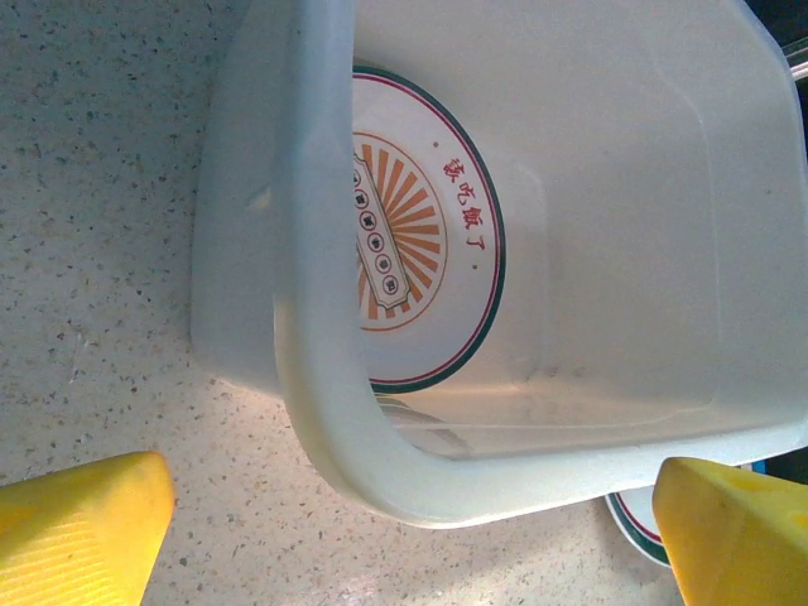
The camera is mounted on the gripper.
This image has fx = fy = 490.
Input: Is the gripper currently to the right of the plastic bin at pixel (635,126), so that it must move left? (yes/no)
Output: no
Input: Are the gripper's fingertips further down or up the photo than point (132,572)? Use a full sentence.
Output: The gripper's fingertips are further up in the photo.
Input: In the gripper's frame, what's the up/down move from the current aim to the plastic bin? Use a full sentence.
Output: In the end effector frame, the vertical misalignment between the approach axis and the plastic bin is 3 centimeters up.
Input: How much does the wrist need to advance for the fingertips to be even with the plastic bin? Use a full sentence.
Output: The remaining forward travel before the fingers are even with the plastic bin is 29 centimeters.
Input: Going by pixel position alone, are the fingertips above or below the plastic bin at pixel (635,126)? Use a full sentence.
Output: In the photo, the fingertips are below the plastic bin at pixel (635,126).
